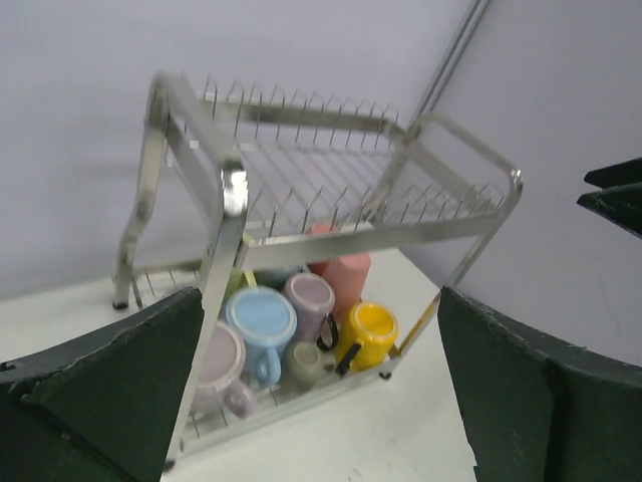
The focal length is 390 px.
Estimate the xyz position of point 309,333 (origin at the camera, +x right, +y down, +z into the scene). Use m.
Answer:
(-0.018, 0.138, 0.612)

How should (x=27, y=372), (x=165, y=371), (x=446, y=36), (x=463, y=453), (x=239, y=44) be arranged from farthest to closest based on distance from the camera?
(x=446, y=36), (x=463, y=453), (x=239, y=44), (x=165, y=371), (x=27, y=372)

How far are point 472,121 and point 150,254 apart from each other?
72.7cm

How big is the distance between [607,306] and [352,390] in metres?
0.522

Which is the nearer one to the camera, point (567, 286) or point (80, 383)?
point (80, 383)

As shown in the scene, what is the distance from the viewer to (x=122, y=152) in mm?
560

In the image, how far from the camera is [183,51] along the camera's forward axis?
0.519m

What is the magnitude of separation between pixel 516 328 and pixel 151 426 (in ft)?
0.324

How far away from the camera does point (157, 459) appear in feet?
0.356

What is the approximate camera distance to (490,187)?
34.23 inches

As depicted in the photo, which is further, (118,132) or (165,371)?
(118,132)

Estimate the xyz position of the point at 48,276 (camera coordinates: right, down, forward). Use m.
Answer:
(-0.432, 0.050, 0.616)

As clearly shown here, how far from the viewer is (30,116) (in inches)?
18.10

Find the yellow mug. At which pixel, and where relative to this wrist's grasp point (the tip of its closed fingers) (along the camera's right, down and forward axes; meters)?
[369, 328], offset (0.073, 0.109, 0.448)

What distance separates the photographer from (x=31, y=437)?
62mm

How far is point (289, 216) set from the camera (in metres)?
0.907

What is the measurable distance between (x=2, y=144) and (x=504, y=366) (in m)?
0.578

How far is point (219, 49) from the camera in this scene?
548mm
